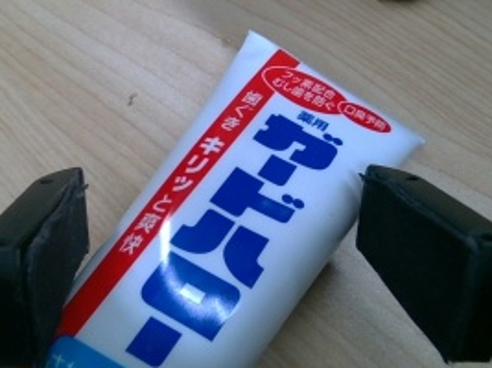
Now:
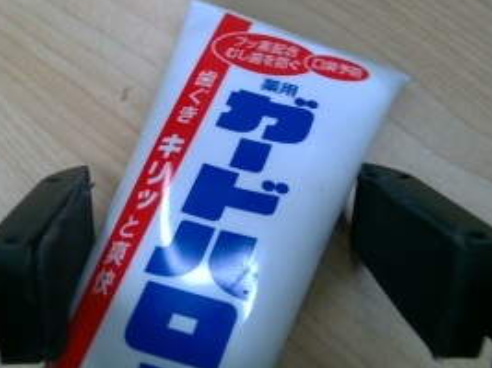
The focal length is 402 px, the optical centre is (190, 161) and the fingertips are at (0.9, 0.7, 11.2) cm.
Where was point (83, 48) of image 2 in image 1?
[95, 61]
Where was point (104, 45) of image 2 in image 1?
[113, 58]
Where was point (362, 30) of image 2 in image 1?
[338, 50]
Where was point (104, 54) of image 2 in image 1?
[113, 66]
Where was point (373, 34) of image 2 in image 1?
[347, 53]
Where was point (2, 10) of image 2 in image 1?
[26, 28]
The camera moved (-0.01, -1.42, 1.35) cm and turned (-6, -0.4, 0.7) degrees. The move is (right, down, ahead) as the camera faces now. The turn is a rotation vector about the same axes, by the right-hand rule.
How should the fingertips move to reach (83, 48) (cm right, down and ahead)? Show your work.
Match in image 1: (95, 61)
Lens distortion: small
Without the rotation = (95, 61) rotated by (6, 0.4, -0.7) degrees = (93, 16)
Disparity in y = 16 - 48 = -32 px
Pixels from centre = 16 - 161 = -145 px
Depth = (focal length × move down - pixels from centre × move ahead) / disparity = (402 × (-1.42) - (-145) × 1.35) / (-32) = (-570.84 - (-195.75)) / (-32) = -375.09 / (-32) = 11.7 cm
Right of the camera = (x - centre x) × depth / focal length = (83 - 190) × 11.7 / 402 = -3.1 cm
Down from the camera = (y - centre y) × depth / focal length = (48 - 161) × 11.7 / 402 = -3.3 cm
From the fingertips = (right, down, depth) - fingertips = (-3.1, -3.3, 11.7) - (0.9, 0.7, 11.2) = (-4.0, -4.0, 0.5) cm
Between the fingers? no
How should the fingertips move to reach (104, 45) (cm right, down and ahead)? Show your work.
Match in image 1: (113, 58)
Lens distortion: small
Without the rotation = (113, 58) rotated by (6, 0.4, -0.7) degrees = (112, 13)
Disparity in y = 13 - 45 = -32 px
Pixels from centre = 13 - 161 = -148 px
Depth = (focal length × move down - pixels from centre × move ahead) / disparity = (402 × (-1.42) - (-148) × 1.35) / (-32) = (-570.84 - (-199.8)) / (-32) = -371.04 / (-32) = 11.6 cm
Right of the camera = (x - centre x) × depth / focal length = (104 - 190) × 11.6 / 402 = -2.5 cm
Down from the camera = (y - centre y) × depth / focal length = (45 - 161) × 11.6 / 402 = -3.3 cm
From the fingertips = (right, down, depth) - fingertips = (-2.5, -3.3, 11.6) - (0.9, 0.7, 11.2) = (-3.4, -4.0, 0.4) cm
Between the fingers? no
